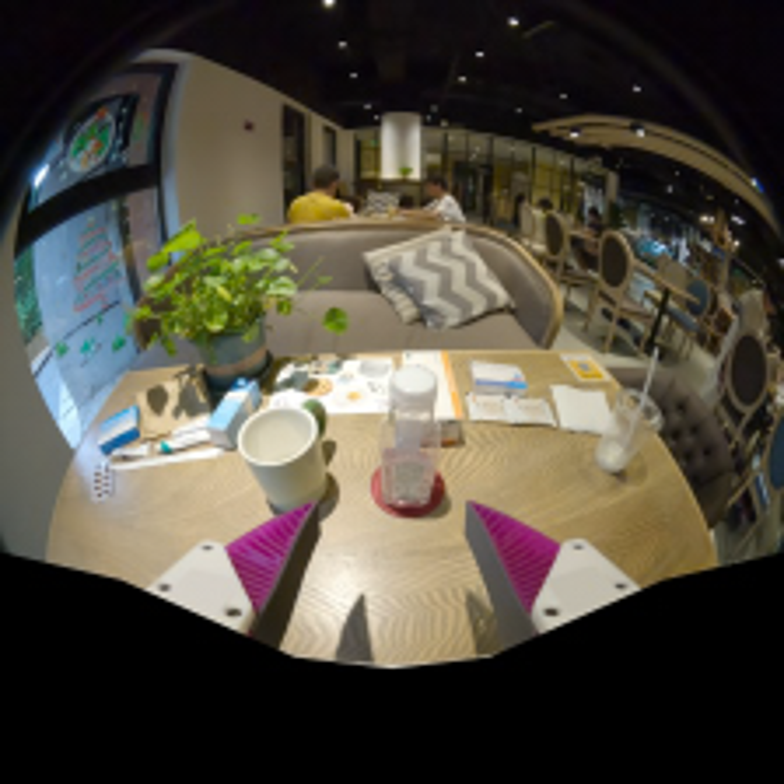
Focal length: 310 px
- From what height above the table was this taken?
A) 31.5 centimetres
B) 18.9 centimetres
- A) 31.5 centimetres
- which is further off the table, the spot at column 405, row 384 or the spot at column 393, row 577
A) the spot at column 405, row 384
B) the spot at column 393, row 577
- A) the spot at column 405, row 384
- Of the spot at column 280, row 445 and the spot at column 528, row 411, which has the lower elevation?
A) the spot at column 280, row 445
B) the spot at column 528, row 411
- B) the spot at column 528, row 411
